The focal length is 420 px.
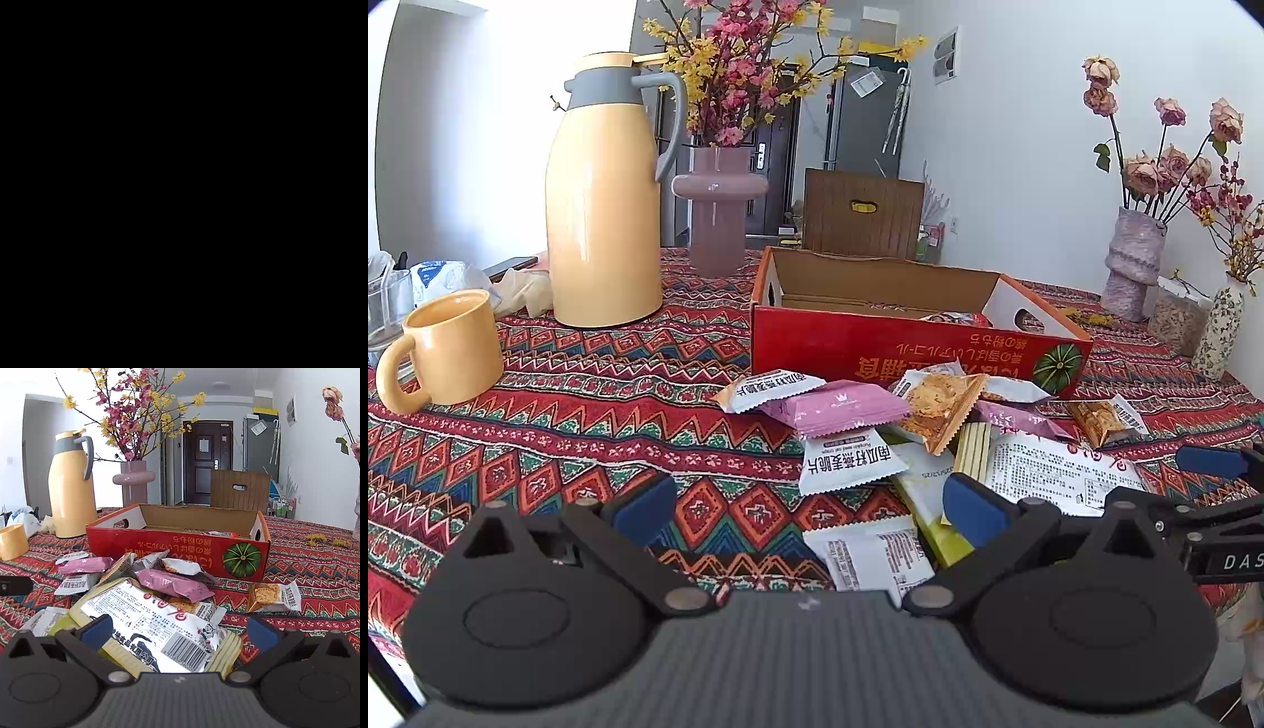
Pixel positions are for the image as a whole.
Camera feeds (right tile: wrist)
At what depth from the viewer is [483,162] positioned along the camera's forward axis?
2089 mm

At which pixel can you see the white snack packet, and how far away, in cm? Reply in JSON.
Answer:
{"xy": [851, 462], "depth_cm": 23.5}

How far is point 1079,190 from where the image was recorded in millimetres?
1022

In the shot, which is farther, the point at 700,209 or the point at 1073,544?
the point at 700,209

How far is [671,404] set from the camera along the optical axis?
311 millimetres

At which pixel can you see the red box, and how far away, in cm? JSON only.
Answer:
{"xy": [906, 349], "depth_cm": 33.3}

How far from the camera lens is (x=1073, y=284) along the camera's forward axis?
1100mm

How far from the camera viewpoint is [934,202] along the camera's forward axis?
7.295 ft

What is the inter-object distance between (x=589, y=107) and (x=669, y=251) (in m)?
0.44

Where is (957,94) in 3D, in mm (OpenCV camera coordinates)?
(798, -1514, 1807)

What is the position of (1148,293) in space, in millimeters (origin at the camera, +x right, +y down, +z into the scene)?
(796, -189, 735)

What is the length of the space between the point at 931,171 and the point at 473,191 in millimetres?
3308

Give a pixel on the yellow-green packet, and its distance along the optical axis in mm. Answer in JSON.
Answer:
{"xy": [921, 476], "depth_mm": 234}

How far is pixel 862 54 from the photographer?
2.49 metres

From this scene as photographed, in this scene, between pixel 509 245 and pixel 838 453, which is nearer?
pixel 838 453

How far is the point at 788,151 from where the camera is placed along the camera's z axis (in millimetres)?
4328

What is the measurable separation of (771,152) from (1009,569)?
5.01m

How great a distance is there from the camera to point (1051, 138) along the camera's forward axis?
3.653ft

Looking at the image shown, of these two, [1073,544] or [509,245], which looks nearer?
[1073,544]

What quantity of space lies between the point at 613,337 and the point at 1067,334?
1.568 feet
